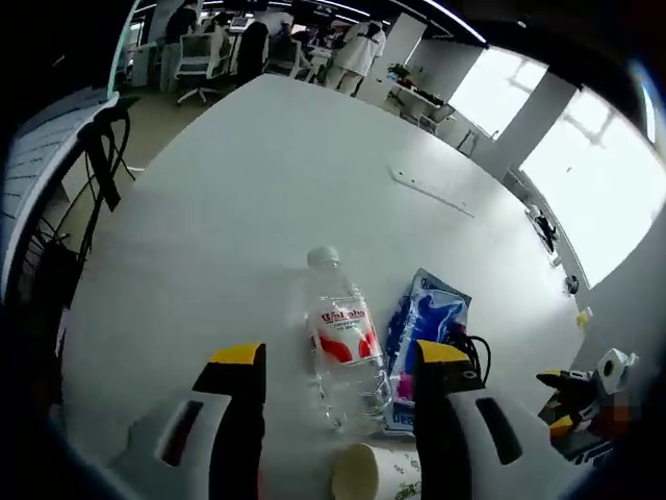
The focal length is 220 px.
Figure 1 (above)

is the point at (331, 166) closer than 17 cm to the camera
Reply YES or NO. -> NO
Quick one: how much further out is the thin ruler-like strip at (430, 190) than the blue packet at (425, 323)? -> 26.5 cm
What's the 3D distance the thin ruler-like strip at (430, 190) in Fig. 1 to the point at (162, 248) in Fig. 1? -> 53.8 cm
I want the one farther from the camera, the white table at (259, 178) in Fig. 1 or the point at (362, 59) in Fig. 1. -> the point at (362, 59) in Fig. 1
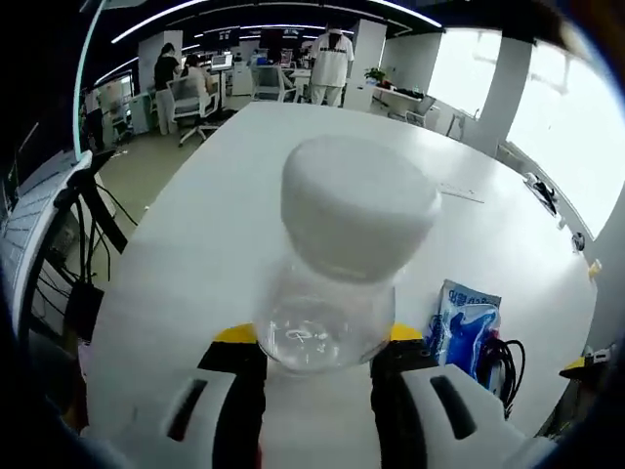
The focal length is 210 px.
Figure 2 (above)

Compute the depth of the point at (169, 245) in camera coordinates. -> 21.5 cm
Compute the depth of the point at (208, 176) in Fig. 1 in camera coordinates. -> 26.2 cm
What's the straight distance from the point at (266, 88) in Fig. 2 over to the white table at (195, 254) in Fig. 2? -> 253.2 cm
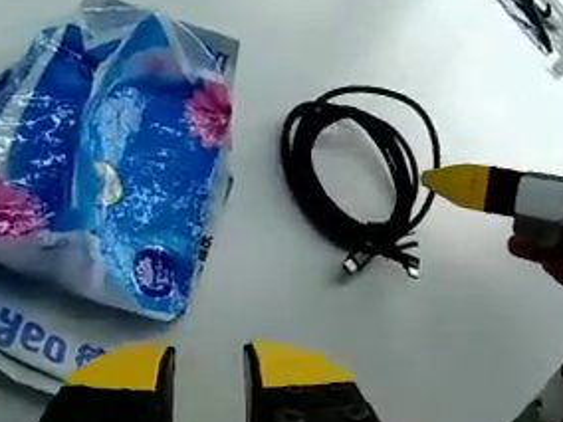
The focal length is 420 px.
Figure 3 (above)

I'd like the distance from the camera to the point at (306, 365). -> 9.5 cm
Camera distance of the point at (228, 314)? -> 19.2 cm
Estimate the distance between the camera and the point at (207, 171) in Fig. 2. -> 33.4 cm
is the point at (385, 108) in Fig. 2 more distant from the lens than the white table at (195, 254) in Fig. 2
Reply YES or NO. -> YES
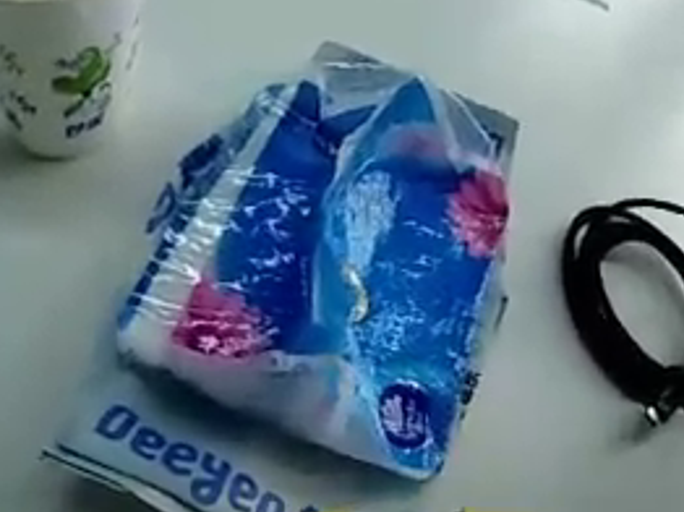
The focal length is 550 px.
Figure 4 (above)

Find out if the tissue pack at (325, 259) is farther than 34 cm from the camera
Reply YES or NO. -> NO
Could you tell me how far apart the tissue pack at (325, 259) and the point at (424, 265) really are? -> 5.2 cm
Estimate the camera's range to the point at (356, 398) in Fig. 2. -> 13.6 cm
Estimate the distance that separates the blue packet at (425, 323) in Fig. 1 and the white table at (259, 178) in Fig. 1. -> 29.5 cm
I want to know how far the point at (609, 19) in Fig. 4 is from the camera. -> 45.3 cm
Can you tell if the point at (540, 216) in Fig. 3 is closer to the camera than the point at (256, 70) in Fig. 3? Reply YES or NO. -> YES
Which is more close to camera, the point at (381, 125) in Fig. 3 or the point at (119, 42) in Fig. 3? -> the point at (119, 42) in Fig. 3
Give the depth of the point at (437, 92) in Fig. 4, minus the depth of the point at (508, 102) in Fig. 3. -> -37.1 cm
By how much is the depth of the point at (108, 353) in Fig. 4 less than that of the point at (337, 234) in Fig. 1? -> 13.3 cm
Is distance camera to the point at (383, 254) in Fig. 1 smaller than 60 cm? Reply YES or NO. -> YES
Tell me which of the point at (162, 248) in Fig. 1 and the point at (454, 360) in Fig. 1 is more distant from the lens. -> the point at (162, 248) in Fig. 1
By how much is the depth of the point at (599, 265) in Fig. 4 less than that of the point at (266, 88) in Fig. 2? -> 173.3 cm
